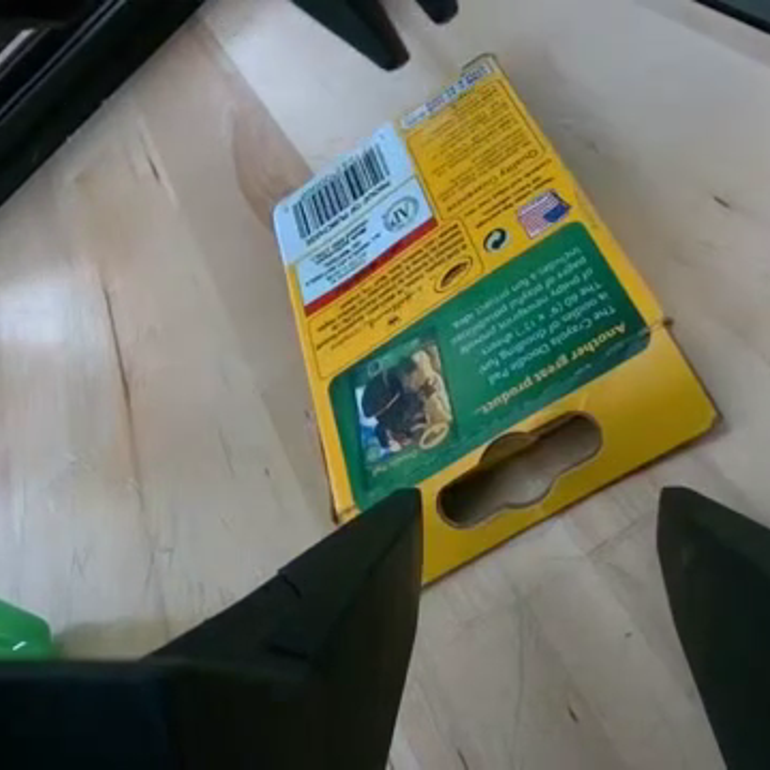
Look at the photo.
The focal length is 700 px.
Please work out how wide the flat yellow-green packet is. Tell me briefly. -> 7.2cm
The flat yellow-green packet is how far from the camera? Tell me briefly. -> I'd say 14.1cm.
